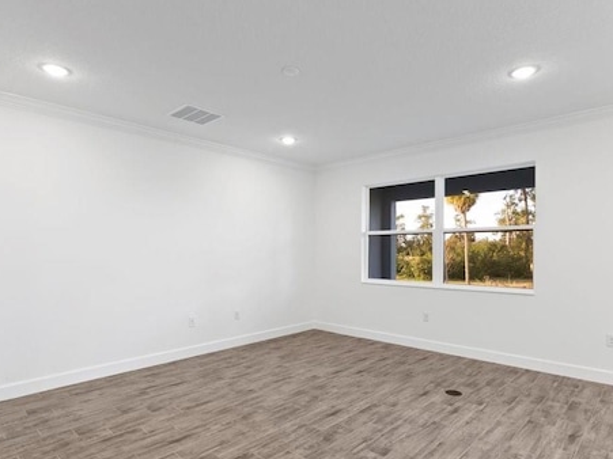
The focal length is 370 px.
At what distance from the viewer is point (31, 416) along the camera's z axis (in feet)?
9.49

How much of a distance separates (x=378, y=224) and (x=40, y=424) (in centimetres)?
468

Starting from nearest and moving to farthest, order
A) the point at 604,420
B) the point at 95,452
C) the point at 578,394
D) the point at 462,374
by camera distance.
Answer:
the point at 95,452 → the point at 604,420 → the point at 578,394 → the point at 462,374

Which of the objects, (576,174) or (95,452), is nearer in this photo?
(95,452)

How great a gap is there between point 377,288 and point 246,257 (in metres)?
1.97

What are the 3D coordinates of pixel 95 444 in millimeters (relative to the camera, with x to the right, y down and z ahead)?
(-1429, 1468, 2446)

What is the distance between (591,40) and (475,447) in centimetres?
282

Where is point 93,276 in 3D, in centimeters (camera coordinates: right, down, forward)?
(-220, 49, 384)

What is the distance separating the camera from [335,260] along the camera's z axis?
6054mm

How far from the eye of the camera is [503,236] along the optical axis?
14.7 feet

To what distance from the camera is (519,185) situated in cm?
443

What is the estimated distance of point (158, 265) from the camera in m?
4.35

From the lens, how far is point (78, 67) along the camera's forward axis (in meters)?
2.95

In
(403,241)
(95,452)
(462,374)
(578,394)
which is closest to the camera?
(95,452)

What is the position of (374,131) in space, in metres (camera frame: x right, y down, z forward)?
(0.81, -1.15, 4.49)

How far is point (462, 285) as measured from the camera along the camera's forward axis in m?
4.73

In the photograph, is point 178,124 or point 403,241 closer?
point 178,124

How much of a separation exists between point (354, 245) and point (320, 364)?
7.09 feet

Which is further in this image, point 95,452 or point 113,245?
point 113,245

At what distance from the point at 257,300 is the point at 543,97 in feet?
13.6

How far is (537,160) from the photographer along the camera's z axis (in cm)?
418

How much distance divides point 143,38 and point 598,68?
3352 millimetres

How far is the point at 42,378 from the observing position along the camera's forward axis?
11.3ft
